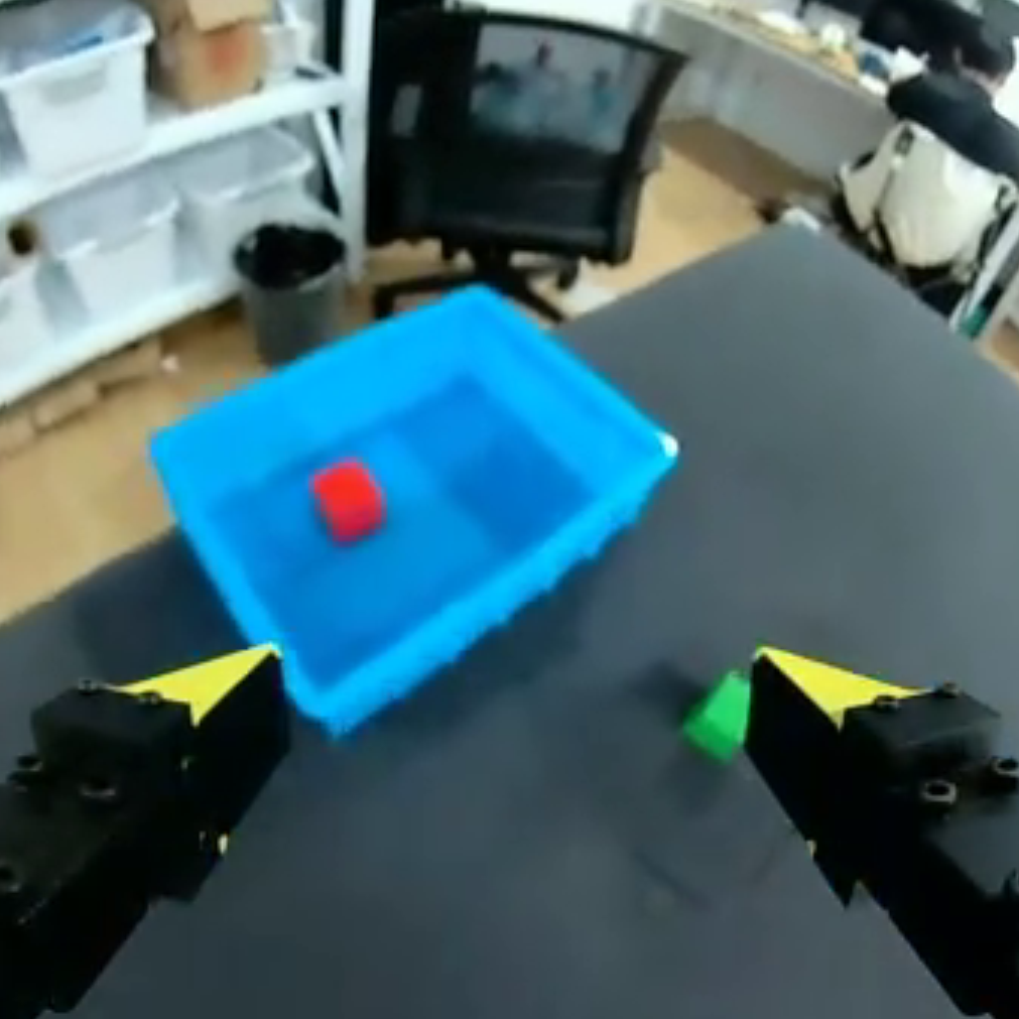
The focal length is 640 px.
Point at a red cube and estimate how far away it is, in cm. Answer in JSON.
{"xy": [346, 485], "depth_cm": 33.2}
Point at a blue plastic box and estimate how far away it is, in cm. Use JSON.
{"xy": [506, 455], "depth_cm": 40.5}
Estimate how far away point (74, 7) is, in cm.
81.3
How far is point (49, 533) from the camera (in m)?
1.03
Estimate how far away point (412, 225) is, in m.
1.21
